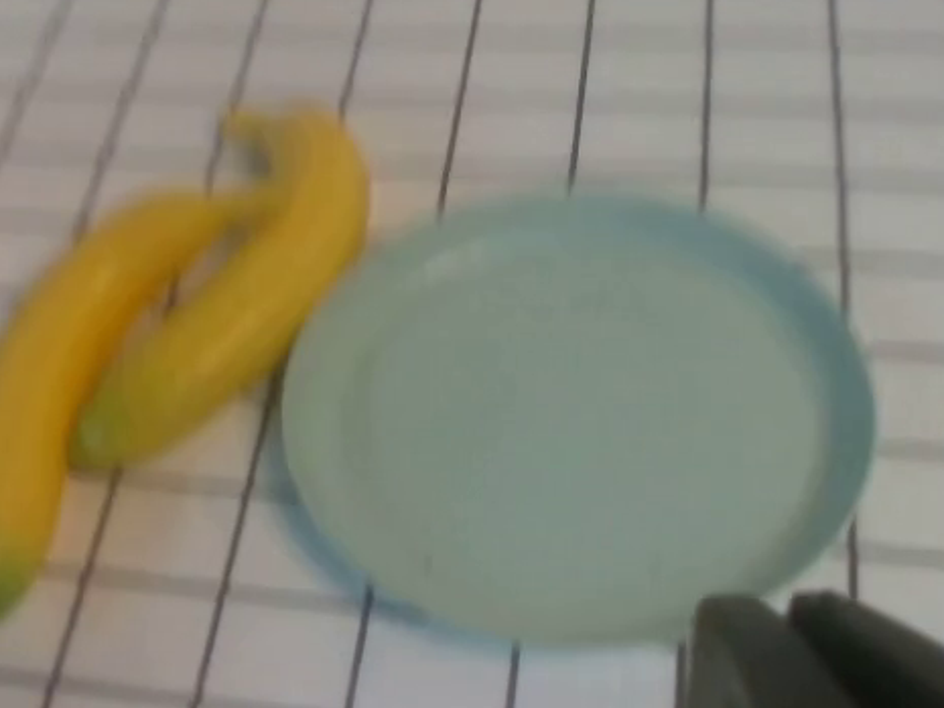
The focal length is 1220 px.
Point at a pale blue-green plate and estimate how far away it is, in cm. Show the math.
Pixel: (579, 416)
Endpoints: (285, 419), (873, 419)
Size in the image = 873 − 285 = 588 px
Actual size ≈ 18.4 cm
Depth = focal length × actual size / size in the image = 1220 × 18.4 / 588 = 38.2 cm
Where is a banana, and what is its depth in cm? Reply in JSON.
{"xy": [228, 335], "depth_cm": 41.3}
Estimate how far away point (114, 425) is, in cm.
40.5
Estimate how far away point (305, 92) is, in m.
0.52
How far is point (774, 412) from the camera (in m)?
0.40
